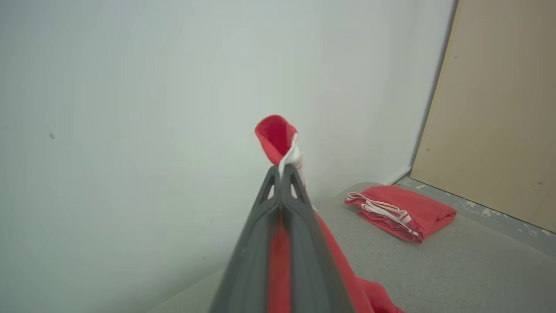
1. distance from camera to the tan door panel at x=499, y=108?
About 91.2cm.
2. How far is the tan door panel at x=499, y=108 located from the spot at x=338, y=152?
About 84.2cm.
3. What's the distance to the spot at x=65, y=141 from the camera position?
About 29.0cm.
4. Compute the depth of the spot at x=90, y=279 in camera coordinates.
About 36.4cm.
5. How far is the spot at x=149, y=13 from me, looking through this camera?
About 30.3cm.
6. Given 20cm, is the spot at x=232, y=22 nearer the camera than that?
No.
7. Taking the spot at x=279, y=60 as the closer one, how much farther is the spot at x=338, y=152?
About 27.1cm.
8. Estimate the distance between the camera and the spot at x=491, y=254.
About 40.3cm.
